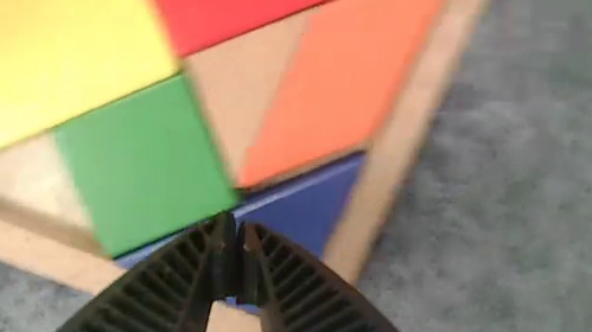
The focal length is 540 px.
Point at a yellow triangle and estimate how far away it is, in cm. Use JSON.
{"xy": [63, 37], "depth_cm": 12.9}
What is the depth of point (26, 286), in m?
0.15
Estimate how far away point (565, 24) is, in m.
0.14
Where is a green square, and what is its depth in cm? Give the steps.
Position in the image: (141, 158)
Edge pixels: (117, 101), (173, 230)
Apparent size = √((173 − 117)² + (230 − 101)²) = 141 px
True size ≈ 3.5 cm
Distance = focal length × true size / apparent size = 540 × 3.5 / 141 = 13.4 cm
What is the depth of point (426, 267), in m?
0.15
